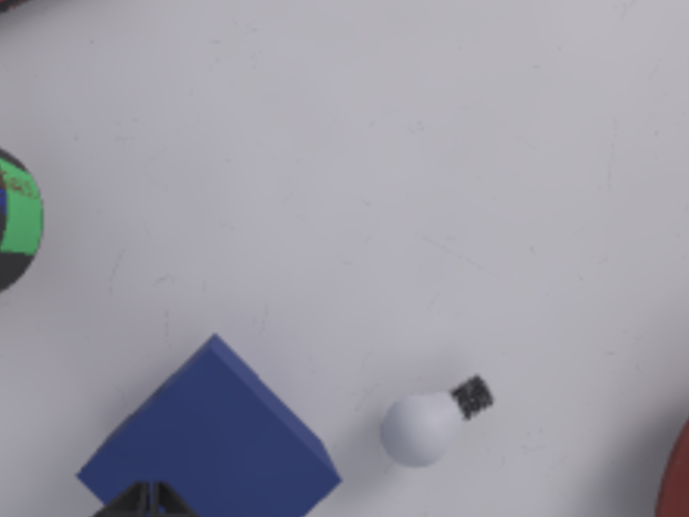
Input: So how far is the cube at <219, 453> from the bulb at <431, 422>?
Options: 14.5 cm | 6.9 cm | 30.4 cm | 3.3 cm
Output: 6.9 cm
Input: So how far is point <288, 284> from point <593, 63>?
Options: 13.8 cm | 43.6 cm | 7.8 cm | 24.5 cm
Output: 13.8 cm
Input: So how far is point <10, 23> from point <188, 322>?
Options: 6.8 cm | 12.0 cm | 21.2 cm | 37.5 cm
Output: 12.0 cm
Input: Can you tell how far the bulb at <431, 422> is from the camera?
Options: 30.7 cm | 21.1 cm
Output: 21.1 cm
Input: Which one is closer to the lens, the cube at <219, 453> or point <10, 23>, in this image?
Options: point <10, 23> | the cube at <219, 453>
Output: the cube at <219, 453>
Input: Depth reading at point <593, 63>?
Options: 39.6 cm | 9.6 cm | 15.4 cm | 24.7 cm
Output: 24.7 cm
